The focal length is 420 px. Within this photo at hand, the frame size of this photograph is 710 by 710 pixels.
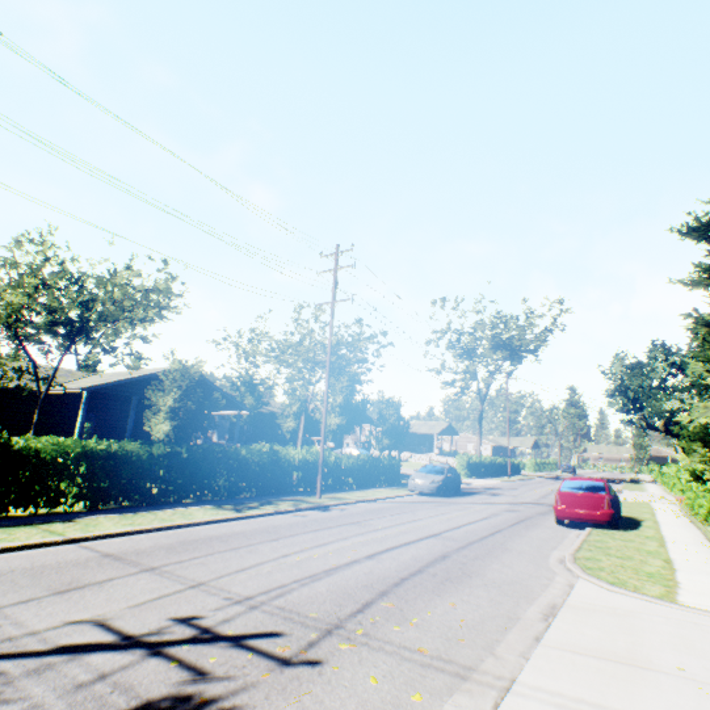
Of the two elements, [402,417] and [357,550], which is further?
[402,417]

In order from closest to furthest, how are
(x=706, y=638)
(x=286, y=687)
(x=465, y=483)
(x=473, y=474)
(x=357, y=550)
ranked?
(x=286, y=687), (x=706, y=638), (x=357, y=550), (x=465, y=483), (x=473, y=474)

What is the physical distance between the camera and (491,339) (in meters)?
49.0

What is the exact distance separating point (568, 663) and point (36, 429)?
60.9 ft

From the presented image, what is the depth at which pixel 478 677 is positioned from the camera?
429 cm

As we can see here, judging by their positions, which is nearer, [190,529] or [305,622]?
[305,622]

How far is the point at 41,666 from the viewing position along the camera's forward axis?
4.28 m

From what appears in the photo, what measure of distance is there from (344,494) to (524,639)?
622 inches

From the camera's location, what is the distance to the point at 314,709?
3.71m

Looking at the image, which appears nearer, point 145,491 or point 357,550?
point 357,550

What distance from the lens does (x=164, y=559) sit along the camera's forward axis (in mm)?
8211

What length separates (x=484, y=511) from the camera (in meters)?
17.4

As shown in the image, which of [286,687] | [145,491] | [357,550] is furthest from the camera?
[145,491]

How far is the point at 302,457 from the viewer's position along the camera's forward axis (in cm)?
2073

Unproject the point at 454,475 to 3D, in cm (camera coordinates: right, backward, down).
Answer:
(585, -2446, 711)

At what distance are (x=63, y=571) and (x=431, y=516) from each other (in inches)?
443

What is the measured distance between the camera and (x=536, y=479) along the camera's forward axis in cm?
4561

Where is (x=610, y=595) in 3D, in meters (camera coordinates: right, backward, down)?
(4.36, -7.06, 4.10)

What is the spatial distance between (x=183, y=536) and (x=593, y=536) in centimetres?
1132

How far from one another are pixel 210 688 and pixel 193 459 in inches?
552

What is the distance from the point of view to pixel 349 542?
10.3 metres

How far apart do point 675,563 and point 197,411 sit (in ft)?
62.6

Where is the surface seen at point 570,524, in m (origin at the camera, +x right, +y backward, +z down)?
(7.77, -14.97, 6.14)
